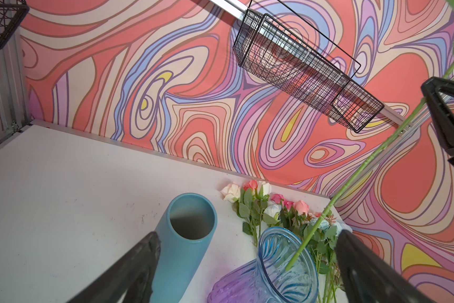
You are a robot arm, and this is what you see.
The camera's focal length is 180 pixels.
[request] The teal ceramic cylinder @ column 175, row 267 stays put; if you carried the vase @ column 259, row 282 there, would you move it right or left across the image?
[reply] left
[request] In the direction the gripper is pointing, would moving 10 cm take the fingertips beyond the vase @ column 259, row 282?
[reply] yep
